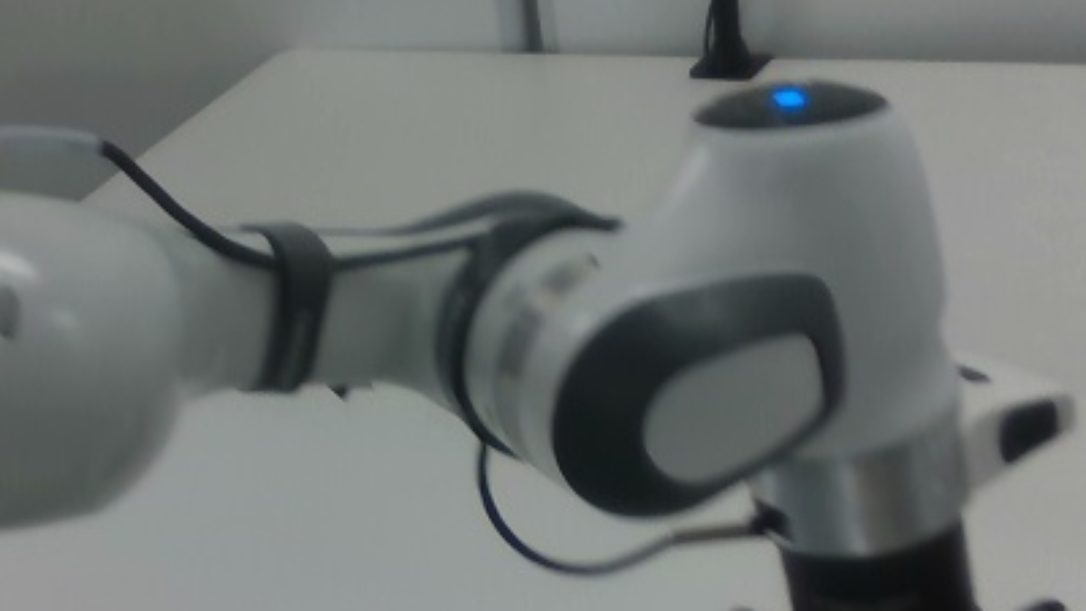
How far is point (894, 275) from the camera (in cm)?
58.9
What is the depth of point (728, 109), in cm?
58.4
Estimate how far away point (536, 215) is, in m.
0.643
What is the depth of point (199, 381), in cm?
60.3
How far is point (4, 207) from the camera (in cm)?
48.6
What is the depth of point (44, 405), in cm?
47.1
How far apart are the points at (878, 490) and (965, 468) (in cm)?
4.1
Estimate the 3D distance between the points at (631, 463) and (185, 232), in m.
0.175
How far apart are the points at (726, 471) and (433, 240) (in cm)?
15.5
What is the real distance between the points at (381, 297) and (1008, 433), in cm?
25.3
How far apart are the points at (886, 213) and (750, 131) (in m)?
0.058
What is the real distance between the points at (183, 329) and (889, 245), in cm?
25.2
